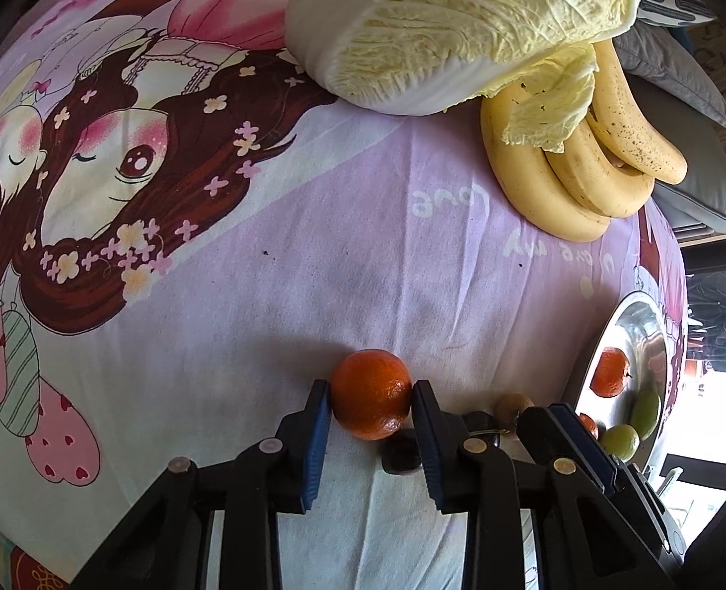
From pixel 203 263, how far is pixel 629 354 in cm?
40.8

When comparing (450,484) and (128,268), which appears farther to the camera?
(128,268)

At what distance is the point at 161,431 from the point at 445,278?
18.8cm

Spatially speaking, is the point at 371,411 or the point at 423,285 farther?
the point at 423,285

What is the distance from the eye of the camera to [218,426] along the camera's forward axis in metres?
0.141

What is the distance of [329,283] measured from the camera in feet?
0.536

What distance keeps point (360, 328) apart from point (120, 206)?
0.517 ft

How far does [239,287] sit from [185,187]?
6.6 centimetres

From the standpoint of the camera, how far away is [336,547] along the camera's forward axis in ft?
0.485

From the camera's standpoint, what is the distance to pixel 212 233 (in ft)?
0.482

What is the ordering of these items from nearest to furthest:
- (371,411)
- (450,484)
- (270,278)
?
(450,484) < (371,411) < (270,278)

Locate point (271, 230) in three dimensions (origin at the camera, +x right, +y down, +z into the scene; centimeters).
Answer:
(-4.8, -3.5, 15.6)

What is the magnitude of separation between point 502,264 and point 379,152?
0.111 meters

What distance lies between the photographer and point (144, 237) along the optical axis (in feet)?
0.440

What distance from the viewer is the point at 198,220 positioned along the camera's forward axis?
14.5 centimetres

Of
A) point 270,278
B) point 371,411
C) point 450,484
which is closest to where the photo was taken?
point 450,484

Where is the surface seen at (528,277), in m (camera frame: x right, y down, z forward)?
(0.121, -0.014, 0.203)

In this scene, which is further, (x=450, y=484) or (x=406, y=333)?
(x=406, y=333)

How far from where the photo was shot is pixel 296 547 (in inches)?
5.56

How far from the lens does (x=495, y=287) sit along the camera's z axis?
194 millimetres

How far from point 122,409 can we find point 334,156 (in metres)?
0.190

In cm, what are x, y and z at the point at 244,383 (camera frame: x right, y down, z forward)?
(-6.1, 4.5, 14.6)

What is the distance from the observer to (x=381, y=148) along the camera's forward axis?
0.180 meters
